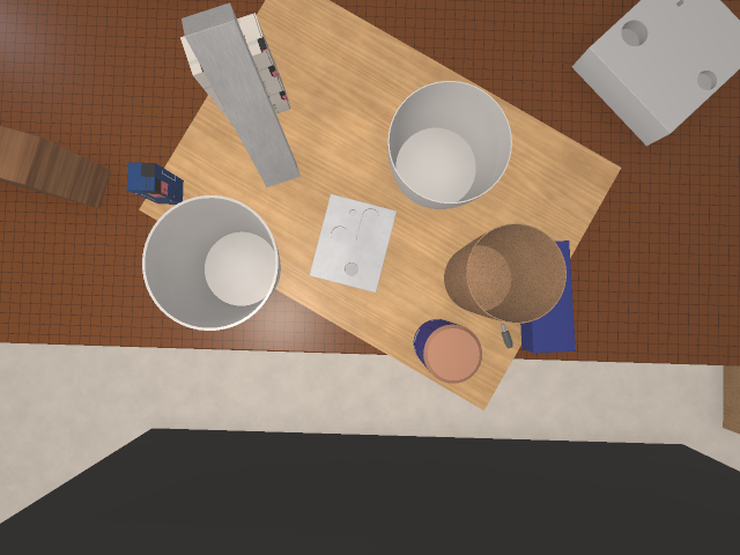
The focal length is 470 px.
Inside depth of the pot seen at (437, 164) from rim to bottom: 109mm
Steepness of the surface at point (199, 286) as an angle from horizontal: 80°
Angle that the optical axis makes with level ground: 88°
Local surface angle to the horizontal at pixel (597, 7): 0°
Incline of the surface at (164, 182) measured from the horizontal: 90°
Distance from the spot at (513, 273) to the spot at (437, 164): 182mm
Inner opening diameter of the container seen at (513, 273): 101mm
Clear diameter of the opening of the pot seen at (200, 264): 143mm
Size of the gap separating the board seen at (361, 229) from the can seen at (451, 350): 76mm
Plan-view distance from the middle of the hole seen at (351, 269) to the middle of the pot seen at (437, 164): 184mm
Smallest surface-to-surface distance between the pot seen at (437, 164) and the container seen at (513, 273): 42mm
